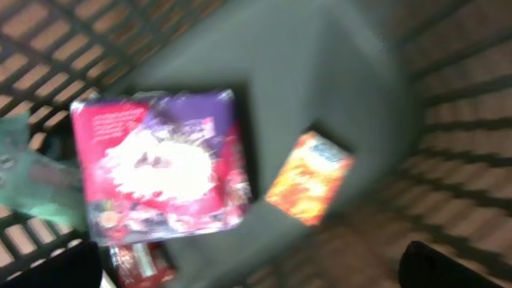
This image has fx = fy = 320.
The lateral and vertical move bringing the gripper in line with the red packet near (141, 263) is 10.3cm to the left and 16.4cm down.
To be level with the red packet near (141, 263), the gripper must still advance 15.3cm.
